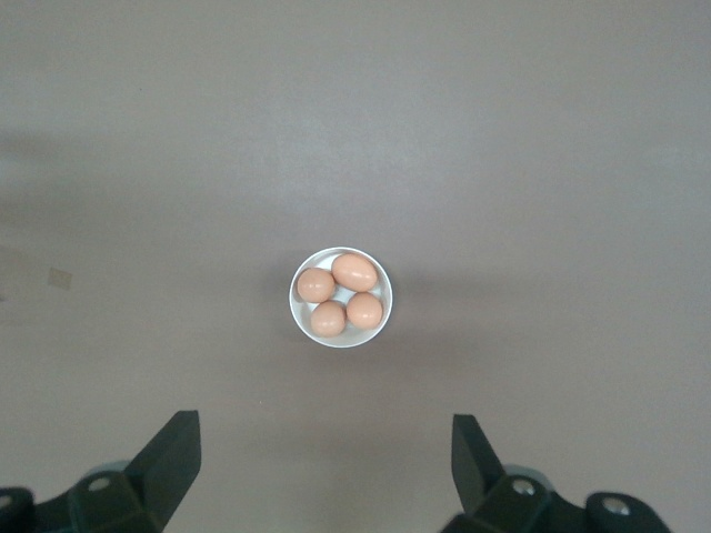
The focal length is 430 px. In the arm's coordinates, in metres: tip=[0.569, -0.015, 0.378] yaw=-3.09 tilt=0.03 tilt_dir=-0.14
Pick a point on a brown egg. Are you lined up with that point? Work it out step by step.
Brown egg: at (351, 269)
Where the gripper would land: (353, 286)
Offset right in the image ≈ -0.002 m
Offset up in the image ≈ 0.021 m
Image right, in the arm's axes = (cos(yaw), sin(yaw)) = (cos(-3.09), sin(-3.09)) = (-0.999, -0.052)
Image up, in the arm's axes = (-sin(yaw), cos(yaw)) = (0.052, -0.999)
Move = offset right · image right + offset up · image up = -0.002 · (-0.999, -0.052) + 0.021 · (0.052, -0.999) = (0.003, -0.021) m
Goal = tip + move = (0.569, -0.015) + (0.003, -0.021) = (0.572, -0.036) m
Length of the move = √(0.003² + (-0.021)²) = 0.021 m
Lined up (within 0.02 m)? 0.021 ≥ 0.02, so no
